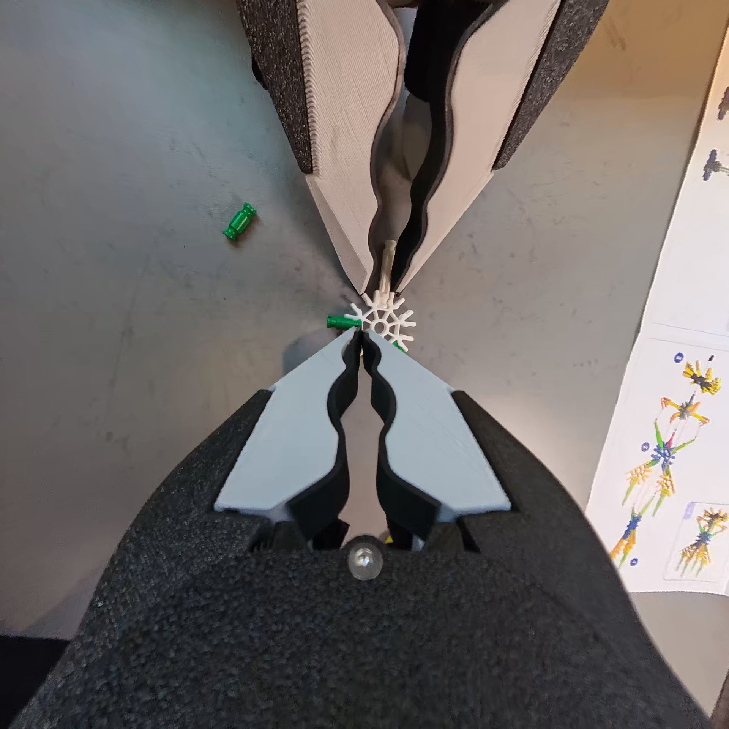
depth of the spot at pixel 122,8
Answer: approx. 12.3 cm
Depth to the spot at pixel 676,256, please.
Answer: approx. 18.3 cm
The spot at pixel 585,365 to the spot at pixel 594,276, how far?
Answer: approx. 5.3 cm
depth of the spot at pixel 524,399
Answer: approx. 18.5 cm
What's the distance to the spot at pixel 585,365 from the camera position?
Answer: approx. 18.8 cm
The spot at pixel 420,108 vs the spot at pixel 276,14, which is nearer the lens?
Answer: the spot at pixel 276,14
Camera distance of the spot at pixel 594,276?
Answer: approx. 17.7 cm
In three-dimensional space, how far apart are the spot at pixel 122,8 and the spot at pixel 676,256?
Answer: approx. 30.0 cm
